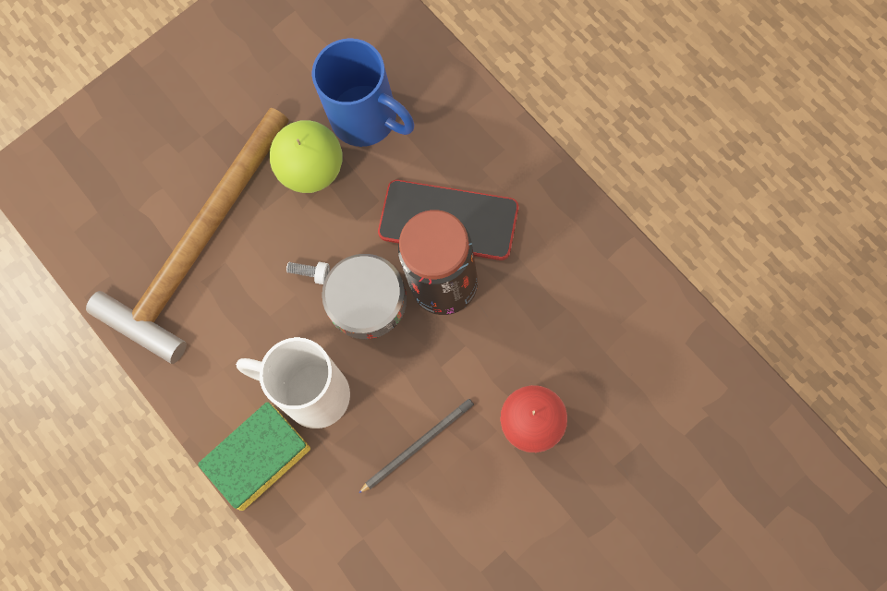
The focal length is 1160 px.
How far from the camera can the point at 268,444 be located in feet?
3.799

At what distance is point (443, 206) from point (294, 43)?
0.865 ft

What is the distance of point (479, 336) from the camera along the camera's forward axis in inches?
47.37

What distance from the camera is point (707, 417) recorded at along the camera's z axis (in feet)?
3.817

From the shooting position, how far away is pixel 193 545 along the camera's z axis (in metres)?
1.888

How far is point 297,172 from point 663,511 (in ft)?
1.654

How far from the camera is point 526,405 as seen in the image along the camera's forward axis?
1.120 metres

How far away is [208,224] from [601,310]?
1.395 ft

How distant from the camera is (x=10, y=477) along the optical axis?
6.366 ft

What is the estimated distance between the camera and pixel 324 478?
1.176m

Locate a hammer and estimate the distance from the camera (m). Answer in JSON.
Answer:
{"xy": [187, 251], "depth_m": 1.226}

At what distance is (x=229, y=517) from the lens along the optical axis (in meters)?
1.896

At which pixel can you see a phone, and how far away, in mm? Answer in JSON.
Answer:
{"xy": [468, 206], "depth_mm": 1233}

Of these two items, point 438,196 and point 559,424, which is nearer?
point 559,424

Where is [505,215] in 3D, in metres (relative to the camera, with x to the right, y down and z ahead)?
(0.066, -0.085, 1.228)

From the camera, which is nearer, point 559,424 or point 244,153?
point 559,424

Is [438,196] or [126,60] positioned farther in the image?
[126,60]

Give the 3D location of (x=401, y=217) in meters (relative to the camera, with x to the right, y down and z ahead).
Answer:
(-0.045, -0.083, 1.236)

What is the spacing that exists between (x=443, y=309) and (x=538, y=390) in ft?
0.432
